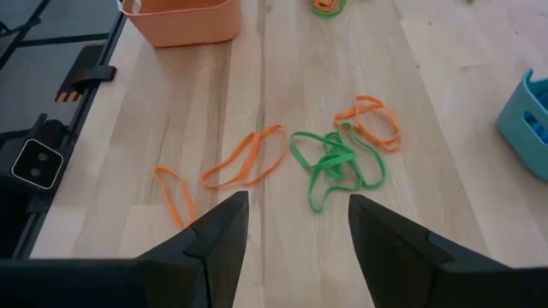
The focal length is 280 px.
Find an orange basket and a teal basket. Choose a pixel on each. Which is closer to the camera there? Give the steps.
Orange basket: at (175, 22), depth ~ 36.0 cm
Teal basket: at (522, 121), depth ~ 24.3 cm
Compare the depths: 24.3 < 36.0
Answer: teal basket
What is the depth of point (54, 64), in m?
1.70
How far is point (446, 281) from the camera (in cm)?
5.5
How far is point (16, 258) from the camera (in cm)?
26.6
